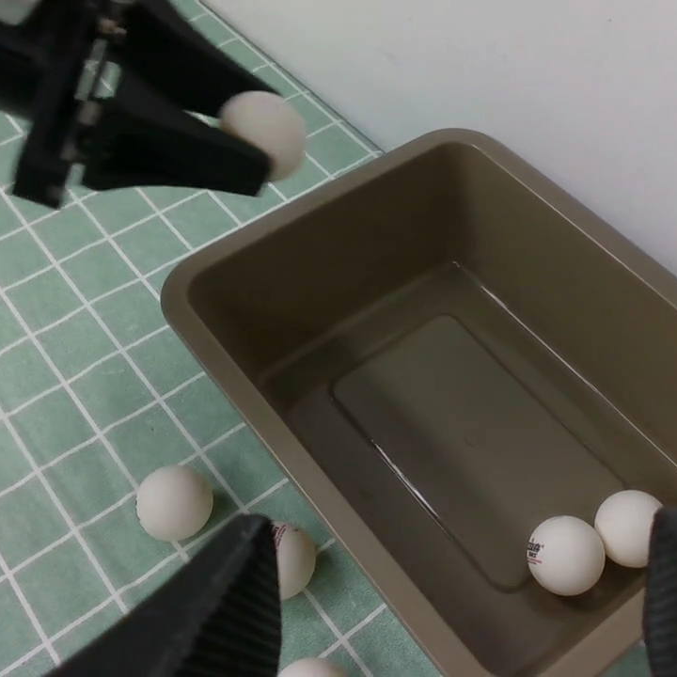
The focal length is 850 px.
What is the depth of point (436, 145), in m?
0.54
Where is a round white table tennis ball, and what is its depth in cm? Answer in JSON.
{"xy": [566, 558], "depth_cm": 43.1}
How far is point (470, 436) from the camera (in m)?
0.51
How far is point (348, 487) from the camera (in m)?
0.49
